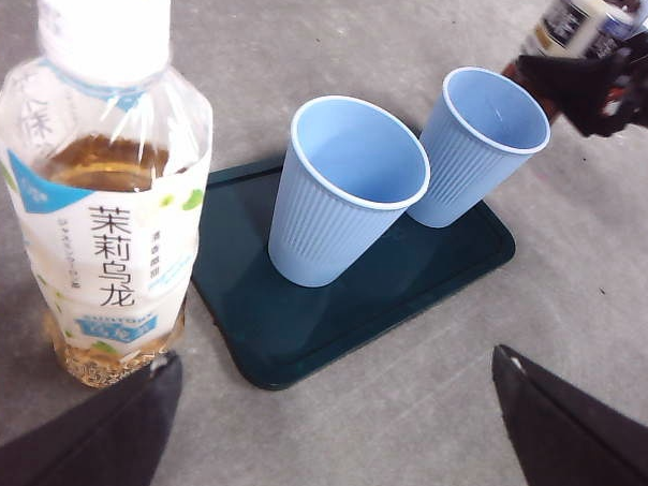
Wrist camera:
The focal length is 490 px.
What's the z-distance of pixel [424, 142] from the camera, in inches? 14 in
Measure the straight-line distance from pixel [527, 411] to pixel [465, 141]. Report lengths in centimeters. 25 cm
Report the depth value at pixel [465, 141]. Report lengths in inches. 13 in
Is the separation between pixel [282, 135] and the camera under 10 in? no
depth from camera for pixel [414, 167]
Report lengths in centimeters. 29 cm
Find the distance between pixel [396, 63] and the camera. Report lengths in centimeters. 54 cm
